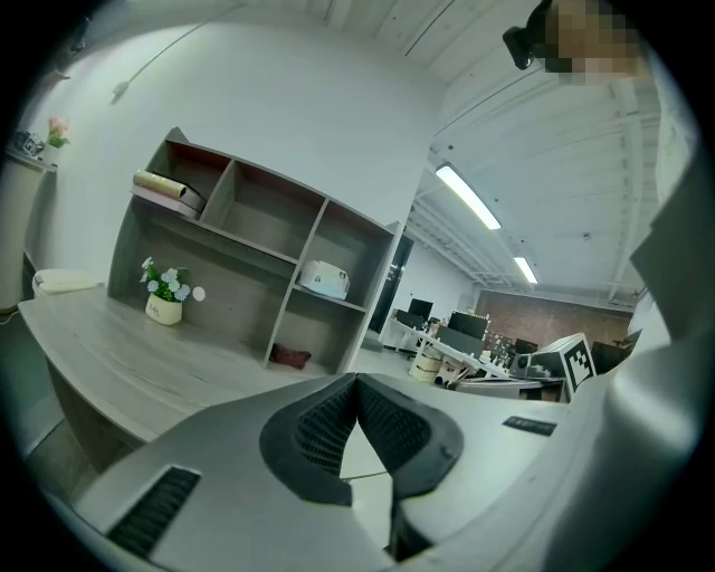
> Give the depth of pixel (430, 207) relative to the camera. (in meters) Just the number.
2.58
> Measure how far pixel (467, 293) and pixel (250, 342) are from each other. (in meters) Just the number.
5.35
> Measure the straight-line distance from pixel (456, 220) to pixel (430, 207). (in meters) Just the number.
0.58
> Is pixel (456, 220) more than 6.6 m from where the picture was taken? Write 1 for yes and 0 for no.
0
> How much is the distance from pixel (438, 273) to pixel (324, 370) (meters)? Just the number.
4.09
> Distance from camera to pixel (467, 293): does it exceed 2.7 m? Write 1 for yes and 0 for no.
1
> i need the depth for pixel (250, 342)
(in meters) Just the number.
0.53
